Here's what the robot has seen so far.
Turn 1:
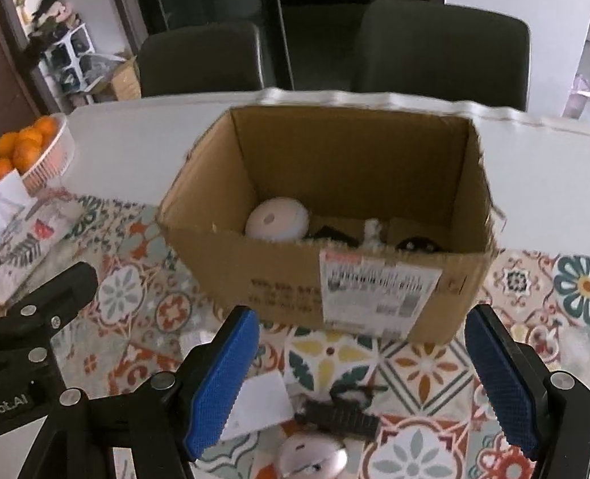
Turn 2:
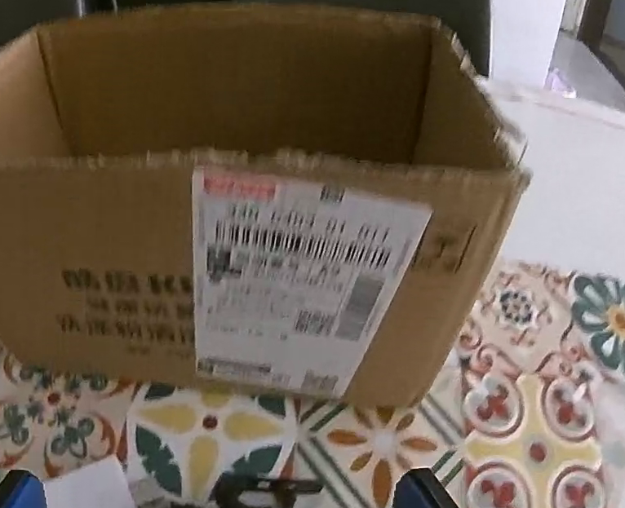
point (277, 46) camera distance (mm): 261
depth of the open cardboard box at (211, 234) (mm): 168
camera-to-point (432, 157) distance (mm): 257
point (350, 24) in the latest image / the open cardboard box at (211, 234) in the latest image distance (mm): 154
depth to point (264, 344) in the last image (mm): 217
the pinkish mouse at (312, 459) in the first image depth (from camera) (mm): 240
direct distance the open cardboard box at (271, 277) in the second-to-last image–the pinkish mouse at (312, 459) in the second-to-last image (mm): 151
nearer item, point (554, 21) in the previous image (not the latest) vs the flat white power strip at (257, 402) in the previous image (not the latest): flat white power strip at (257, 402) in the previous image (not the latest)
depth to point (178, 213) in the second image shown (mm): 161
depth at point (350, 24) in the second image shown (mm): 250
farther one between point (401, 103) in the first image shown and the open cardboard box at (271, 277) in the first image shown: point (401, 103) in the first image shown
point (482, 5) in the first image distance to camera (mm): 939
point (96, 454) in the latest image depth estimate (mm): 228
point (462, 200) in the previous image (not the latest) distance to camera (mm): 281
